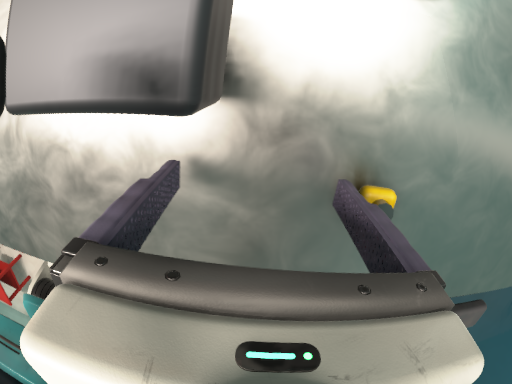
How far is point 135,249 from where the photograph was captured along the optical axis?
12.3 centimetres

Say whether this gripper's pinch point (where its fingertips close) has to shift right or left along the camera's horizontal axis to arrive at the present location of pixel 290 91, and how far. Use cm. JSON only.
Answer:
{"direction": "right", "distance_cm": 2.6}

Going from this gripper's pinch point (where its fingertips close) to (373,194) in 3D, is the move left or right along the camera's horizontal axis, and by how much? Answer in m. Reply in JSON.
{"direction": "right", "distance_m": 0.097}

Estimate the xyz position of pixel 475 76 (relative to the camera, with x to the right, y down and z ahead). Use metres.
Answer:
(0.232, -0.122, 0.185)

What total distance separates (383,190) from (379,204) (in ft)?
0.056

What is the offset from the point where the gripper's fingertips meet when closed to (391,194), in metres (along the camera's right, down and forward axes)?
(0.117, 0.009, -0.002)

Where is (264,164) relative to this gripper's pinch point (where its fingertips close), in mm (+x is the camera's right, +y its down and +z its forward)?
(5, -17, 20)

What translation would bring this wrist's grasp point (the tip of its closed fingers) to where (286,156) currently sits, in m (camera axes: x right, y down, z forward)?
(0.024, -0.024, 0.017)

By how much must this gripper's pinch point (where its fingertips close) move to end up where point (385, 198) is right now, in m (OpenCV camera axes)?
(0.110, 0.013, -0.002)

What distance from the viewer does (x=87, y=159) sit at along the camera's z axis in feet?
0.735

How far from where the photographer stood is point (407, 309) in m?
0.064

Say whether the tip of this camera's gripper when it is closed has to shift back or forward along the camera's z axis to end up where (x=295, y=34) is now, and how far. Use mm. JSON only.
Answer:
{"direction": "back", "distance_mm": 26}

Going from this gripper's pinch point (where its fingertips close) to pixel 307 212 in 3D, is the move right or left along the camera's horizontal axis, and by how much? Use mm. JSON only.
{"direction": "right", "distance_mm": 48}

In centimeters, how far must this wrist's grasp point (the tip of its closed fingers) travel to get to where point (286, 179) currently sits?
3.6

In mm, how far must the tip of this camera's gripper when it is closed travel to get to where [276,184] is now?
32

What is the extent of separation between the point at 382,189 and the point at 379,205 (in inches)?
0.72

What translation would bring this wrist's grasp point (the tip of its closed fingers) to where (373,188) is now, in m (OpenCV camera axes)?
(0.099, 0.004, 0.000)

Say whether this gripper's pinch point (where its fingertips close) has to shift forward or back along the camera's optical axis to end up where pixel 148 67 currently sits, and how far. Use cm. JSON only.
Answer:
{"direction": "back", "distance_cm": 12.2}

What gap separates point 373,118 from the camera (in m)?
0.210

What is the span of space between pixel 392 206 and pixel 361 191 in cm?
3.4
